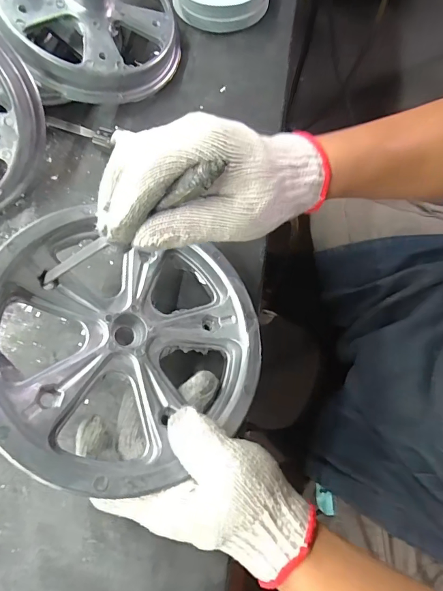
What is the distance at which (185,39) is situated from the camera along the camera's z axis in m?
0.44

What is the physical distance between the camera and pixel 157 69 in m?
0.40

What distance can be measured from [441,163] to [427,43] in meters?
1.14

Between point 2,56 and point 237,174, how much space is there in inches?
10.88

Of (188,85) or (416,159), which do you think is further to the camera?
(188,85)

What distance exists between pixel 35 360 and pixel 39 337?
21 millimetres

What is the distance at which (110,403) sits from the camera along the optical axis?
361mm

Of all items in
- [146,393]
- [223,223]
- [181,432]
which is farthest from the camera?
[146,393]

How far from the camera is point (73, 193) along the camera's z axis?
404mm

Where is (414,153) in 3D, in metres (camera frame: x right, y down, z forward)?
(0.154, -0.116, 0.287)

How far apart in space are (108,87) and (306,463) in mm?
478

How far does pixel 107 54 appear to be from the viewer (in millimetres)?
370

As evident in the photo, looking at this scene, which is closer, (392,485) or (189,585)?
(189,585)

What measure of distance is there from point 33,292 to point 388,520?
1.302ft

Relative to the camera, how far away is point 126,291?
1.064ft

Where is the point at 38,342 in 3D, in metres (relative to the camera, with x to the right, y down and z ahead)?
(-0.173, 0.040, 0.372)

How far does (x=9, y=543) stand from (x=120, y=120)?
1.350ft

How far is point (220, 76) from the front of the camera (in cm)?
42.3

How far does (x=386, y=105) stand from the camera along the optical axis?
1141 mm

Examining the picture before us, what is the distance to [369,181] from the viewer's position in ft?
0.94

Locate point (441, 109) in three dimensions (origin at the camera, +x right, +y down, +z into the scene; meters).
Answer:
(0.186, -0.159, 0.298)

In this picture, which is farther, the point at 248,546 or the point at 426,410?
the point at 426,410

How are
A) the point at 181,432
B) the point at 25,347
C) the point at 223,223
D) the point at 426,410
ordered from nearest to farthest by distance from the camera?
the point at 223,223
the point at 181,432
the point at 25,347
the point at 426,410
